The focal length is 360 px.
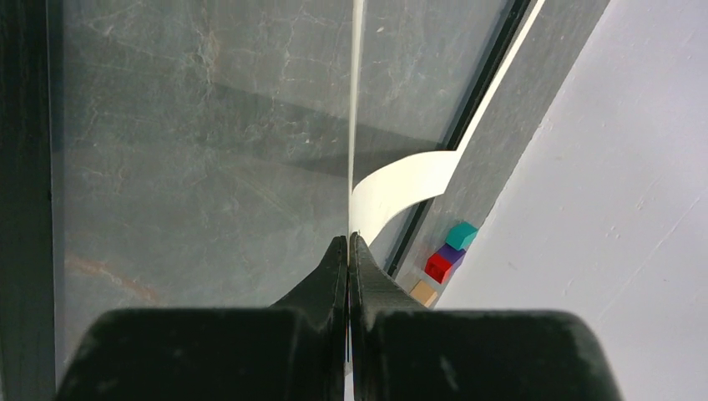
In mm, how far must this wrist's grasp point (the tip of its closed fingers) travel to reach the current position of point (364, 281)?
56

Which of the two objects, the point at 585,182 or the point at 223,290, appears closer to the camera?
the point at 223,290

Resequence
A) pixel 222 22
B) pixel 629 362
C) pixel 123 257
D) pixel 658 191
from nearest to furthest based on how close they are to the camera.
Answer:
pixel 222 22, pixel 123 257, pixel 658 191, pixel 629 362

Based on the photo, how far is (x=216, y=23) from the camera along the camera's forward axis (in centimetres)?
14.7

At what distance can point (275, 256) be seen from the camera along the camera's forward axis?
0.260 m

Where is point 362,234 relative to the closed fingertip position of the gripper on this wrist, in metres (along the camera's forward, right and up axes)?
(0.187, 0.011, -0.013)

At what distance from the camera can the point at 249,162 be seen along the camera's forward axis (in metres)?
0.198

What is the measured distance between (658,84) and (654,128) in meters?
0.062

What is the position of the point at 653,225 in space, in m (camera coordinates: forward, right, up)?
(0.539, 0.454, -0.035)

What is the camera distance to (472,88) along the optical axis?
0.345 meters

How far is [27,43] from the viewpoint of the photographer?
0.358 feet

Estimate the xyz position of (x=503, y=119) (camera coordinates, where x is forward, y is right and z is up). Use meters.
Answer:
(0.456, 0.192, 0.104)

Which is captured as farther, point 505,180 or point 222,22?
point 505,180

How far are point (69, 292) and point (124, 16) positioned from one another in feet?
0.401

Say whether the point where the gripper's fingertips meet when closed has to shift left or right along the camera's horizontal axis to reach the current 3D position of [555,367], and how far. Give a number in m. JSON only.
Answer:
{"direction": "right", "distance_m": 0.019}

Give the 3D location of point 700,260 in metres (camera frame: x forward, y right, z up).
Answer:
(0.511, 0.496, -0.083)

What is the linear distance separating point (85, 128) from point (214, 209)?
7.5 centimetres

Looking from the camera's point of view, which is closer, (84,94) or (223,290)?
(84,94)

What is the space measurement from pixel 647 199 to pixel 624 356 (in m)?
0.258

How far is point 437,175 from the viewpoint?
1.287ft

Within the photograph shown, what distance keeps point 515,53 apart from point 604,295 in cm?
44.8

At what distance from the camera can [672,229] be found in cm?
52.6

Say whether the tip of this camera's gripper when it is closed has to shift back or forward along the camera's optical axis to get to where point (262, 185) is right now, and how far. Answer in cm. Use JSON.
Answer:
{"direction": "forward", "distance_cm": 6.4}

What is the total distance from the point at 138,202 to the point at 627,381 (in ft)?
2.452

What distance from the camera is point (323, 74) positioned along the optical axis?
203 millimetres

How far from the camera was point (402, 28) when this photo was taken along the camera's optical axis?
229mm

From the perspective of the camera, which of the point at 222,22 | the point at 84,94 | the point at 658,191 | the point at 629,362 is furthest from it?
the point at 629,362
